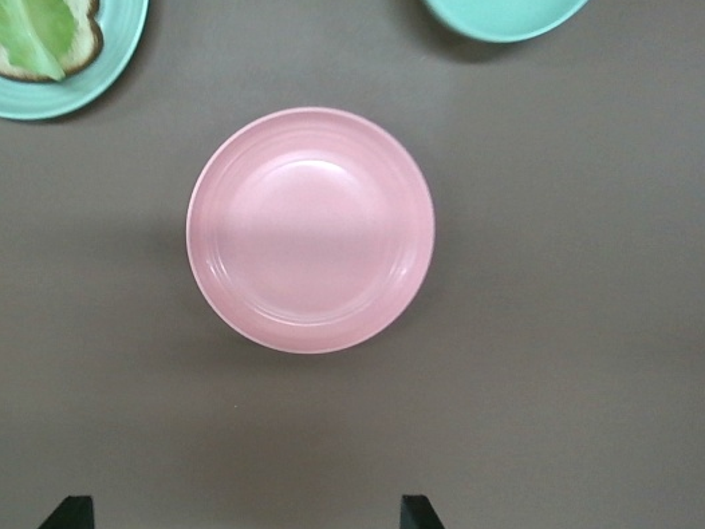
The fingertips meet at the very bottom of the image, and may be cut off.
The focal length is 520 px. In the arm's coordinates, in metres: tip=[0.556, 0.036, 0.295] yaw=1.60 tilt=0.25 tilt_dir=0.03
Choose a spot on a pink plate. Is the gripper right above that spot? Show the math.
Pink plate: pixel (311, 221)
Spot straight below the gripper: (268, 270)
Offset right in the image ≈ 0.035 m
Offset up in the image ≈ 0.039 m
Image right, in the arm's axes = (cos(yaw), sin(yaw)) = (cos(1.60), sin(1.60)) = (-0.029, 1.000)
Image up, in the arm's axes = (-sin(yaw), cos(yaw)) = (-1.000, -0.029)
Move = offset right · image right + offset up · image up = 0.035 · (-0.029, 1.000) + 0.039 · (-1.000, -0.029) = (-0.040, 0.034) m
New position = tip + move = (0.556, 0.036) + (-0.040, 0.034) = (0.516, 0.070) m
Length of the move = √((-0.040)² + 0.034²) = 0.052 m
Lined up (within 0.02 m)? 0.052 ≥ 0.02, so no
